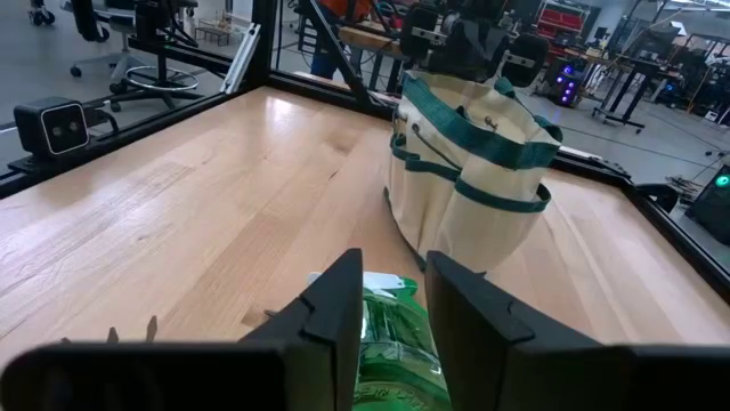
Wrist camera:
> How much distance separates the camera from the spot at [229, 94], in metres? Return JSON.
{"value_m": 0.631}
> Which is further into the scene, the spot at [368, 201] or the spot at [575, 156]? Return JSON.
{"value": "spot at [575, 156]"}
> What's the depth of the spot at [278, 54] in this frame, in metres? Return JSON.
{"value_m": 0.800}
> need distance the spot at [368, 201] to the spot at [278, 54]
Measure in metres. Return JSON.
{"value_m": 0.525}
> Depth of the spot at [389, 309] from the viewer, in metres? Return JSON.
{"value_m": 0.225}
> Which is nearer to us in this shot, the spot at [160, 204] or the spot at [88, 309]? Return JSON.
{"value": "spot at [88, 309]"}
